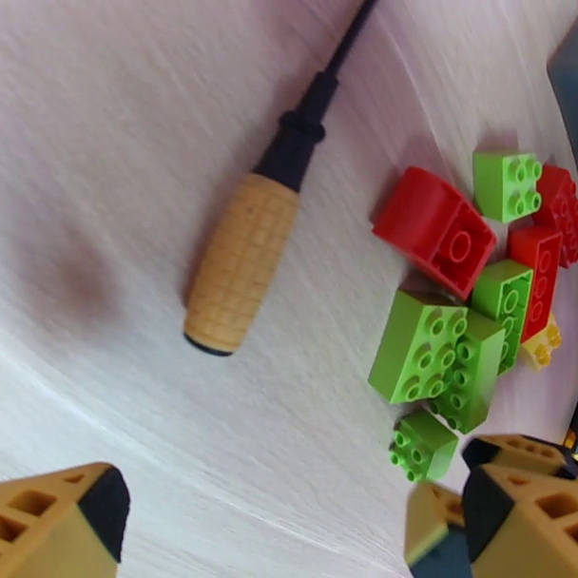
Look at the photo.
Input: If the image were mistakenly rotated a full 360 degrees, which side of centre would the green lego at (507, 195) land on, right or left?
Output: right
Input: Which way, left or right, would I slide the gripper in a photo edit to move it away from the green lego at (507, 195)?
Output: left
